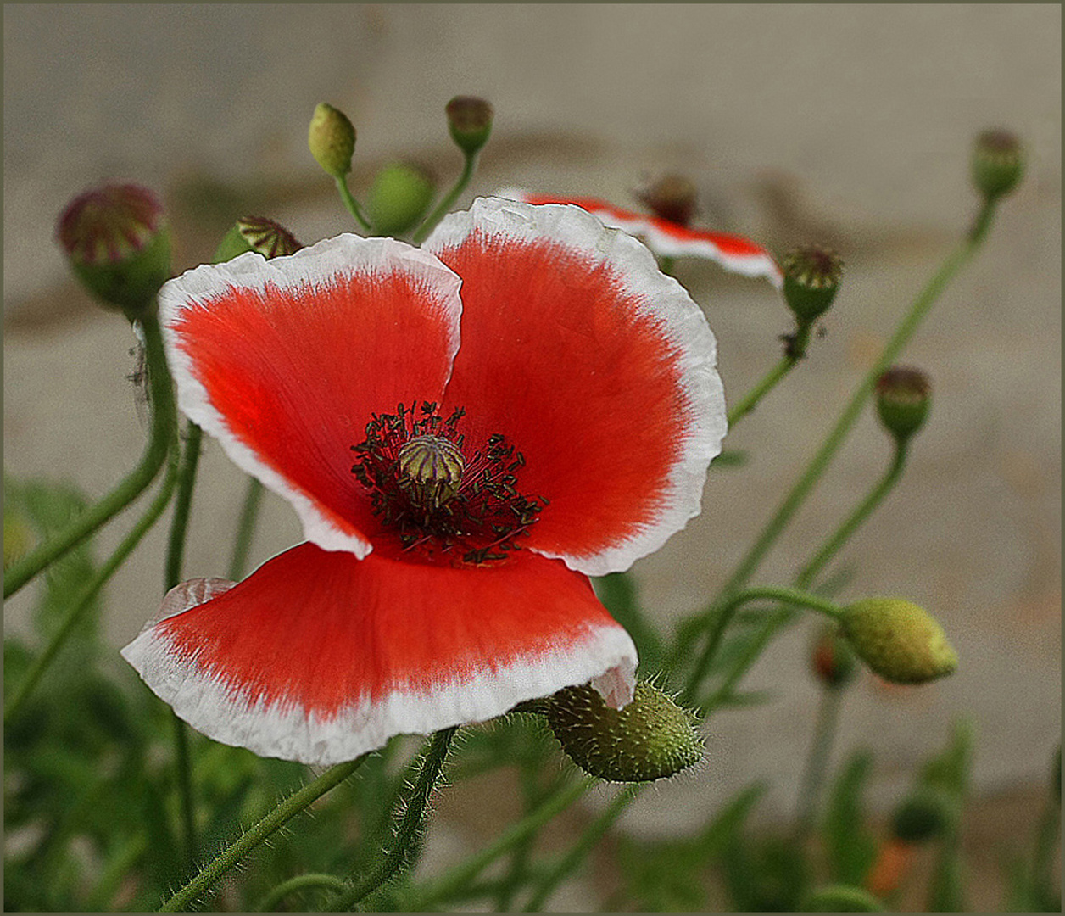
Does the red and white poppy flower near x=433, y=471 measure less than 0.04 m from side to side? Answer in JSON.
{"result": false}
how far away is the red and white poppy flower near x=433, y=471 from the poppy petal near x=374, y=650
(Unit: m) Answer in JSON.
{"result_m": 0.031}
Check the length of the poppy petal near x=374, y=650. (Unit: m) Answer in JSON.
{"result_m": 0.054}
